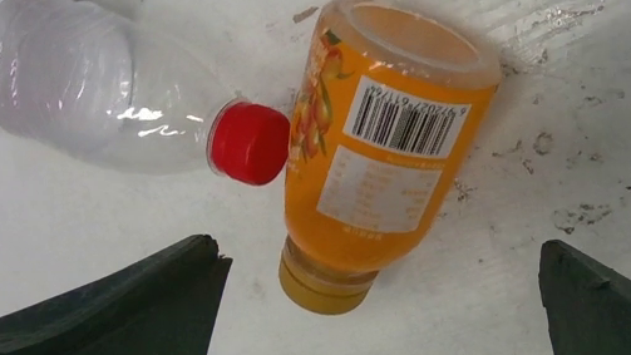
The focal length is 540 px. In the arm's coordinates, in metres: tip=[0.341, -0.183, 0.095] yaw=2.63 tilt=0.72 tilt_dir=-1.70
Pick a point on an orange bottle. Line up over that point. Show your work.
Orange bottle: at (400, 83)
Going straight down, the gripper lands at: (413, 216)
Offset right in the picture ≈ 0.001 m
Offset up in the picture ≈ 0.044 m
Picture right, in the arm's axes = (cos(yaw), sin(yaw)) = (cos(2.63), sin(2.63)) = (-0.872, 0.490)
Picture up, in the arm's axes = (-sin(yaw), cos(yaw)) = (-0.490, -0.872)
Move = offset right × picture right + offset up × picture up = 0.001 × (-0.872, 0.490) + 0.044 × (-0.490, -0.872) = (-0.022, -0.038) m
New position = tip + move = (0.341, -0.183) + (-0.022, -0.038) = (0.319, -0.221) m
Distance to move = √((-0.022)² + (-0.038)²) = 0.044 m
Lined up to begin with (within 0.02 m)? 0.044 ≥ 0.02, so no
